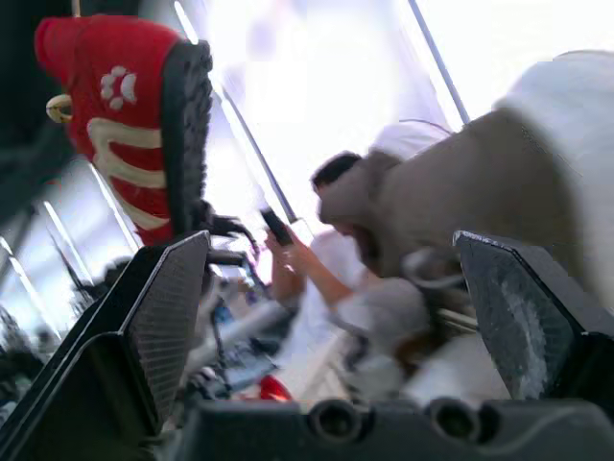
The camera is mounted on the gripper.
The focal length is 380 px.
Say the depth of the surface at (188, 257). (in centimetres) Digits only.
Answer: 9.2
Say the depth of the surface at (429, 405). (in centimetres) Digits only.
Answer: 5.2
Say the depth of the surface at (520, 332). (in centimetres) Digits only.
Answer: 7.4
